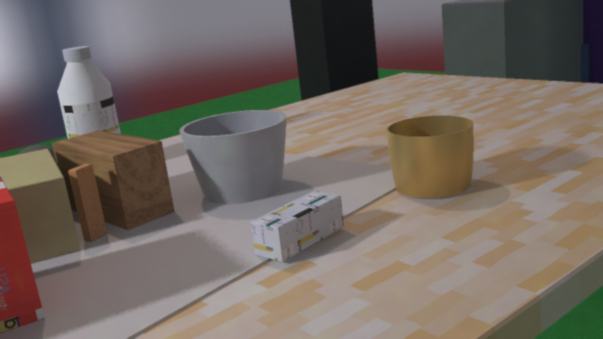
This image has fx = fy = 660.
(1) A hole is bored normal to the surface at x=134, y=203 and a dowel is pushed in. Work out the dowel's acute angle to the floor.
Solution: about 0°
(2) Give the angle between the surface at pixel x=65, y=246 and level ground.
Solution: about 90°
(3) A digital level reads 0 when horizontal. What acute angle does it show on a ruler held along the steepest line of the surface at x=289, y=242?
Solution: about 90°
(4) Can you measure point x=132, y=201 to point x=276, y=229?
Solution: about 175 mm
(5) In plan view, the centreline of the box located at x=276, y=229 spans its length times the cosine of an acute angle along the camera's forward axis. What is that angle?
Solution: about 43°
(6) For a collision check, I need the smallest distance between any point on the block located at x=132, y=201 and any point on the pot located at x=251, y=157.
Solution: about 23 mm
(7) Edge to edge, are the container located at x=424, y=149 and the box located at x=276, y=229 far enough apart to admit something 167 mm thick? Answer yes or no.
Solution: no
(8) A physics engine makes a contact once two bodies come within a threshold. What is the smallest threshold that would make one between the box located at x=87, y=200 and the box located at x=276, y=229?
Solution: about 162 mm
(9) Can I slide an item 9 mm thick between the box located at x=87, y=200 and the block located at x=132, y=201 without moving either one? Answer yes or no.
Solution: yes
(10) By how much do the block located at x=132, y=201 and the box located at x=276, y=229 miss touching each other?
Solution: about 145 mm
